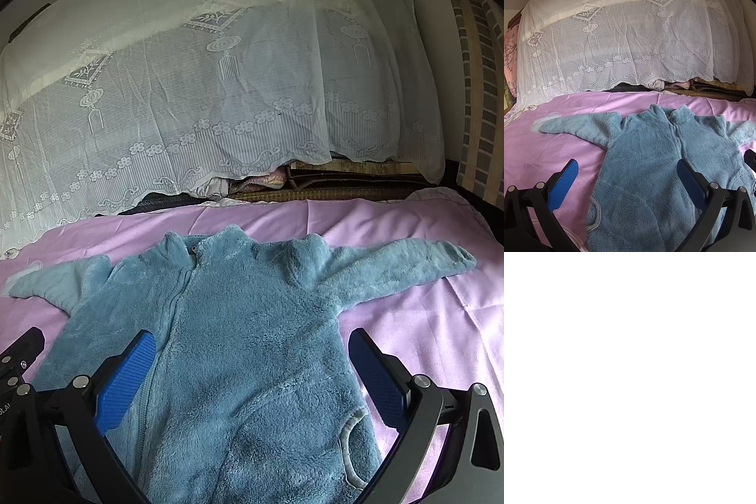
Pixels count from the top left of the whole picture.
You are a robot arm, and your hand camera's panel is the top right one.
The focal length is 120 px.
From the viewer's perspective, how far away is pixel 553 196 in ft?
0.192

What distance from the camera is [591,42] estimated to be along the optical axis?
1.843 feet

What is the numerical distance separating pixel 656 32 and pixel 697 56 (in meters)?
0.263

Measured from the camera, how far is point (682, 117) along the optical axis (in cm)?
37.5

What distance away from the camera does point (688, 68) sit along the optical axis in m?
0.554

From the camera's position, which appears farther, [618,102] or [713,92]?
[713,92]

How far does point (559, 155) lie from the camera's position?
0.838 feet

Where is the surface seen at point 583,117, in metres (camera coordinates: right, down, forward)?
(-0.166, -0.031, 0.408)

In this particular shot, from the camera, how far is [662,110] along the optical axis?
1.309ft

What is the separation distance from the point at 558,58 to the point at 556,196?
852mm

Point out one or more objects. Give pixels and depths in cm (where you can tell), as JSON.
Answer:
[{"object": "white lace cloth", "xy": [620, 44]}, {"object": "pink bedsheet", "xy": [531, 147], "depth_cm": 28.4}, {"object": "blue fleece zip jacket", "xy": [657, 164], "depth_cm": 22.6}]

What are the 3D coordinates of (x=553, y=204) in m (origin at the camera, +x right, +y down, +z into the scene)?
(-0.052, 0.054, 0.056)

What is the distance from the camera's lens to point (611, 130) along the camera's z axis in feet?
1.054

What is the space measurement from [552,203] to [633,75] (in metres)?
0.711

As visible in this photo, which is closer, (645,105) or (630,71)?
(645,105)

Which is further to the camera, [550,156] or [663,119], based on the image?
[663,119]

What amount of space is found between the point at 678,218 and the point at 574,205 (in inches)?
6.89

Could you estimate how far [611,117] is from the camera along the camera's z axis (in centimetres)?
35.8
